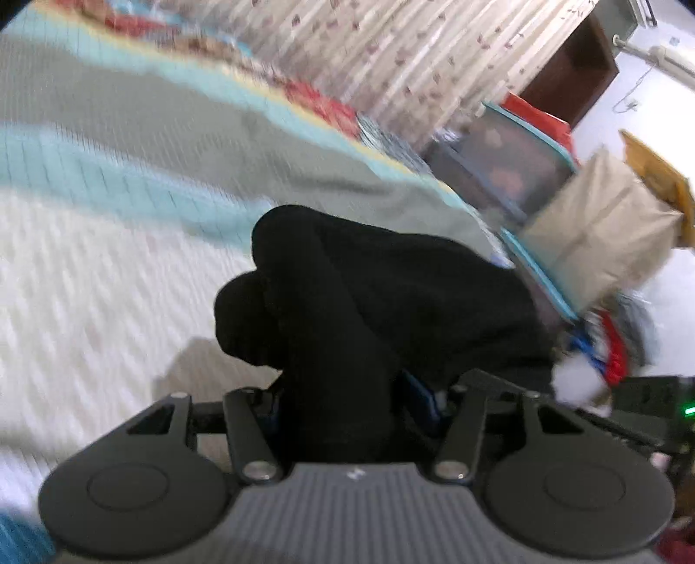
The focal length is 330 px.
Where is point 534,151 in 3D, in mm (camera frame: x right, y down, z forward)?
(619, -515, 929)

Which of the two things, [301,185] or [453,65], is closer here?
[301,185]

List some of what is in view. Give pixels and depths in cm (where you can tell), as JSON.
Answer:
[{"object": "striped bedspread", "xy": [109, 269], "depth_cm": 23.5}, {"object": "black pants", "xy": [391, 304]}]

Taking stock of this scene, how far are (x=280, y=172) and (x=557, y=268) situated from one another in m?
0.752

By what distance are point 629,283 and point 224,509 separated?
0.970 meters

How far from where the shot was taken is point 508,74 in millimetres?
1055

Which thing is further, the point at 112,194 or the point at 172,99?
the point at 172,99

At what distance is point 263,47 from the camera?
0.841 m

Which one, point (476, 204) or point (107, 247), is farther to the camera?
point (476, 204)

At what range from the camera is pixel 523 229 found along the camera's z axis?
2.911 feet

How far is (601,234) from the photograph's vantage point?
67.6 centimetres

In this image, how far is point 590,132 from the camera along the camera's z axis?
55.26 inches

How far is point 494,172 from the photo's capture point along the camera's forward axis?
1.042 m

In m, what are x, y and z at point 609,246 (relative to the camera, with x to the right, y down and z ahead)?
(0.666, -0.139, 0.658)

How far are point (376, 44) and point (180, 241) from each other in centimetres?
109.6

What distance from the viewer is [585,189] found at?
0.715 m

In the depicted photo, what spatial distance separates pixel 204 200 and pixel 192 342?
0.689 ft

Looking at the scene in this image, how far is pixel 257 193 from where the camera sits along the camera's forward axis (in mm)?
434
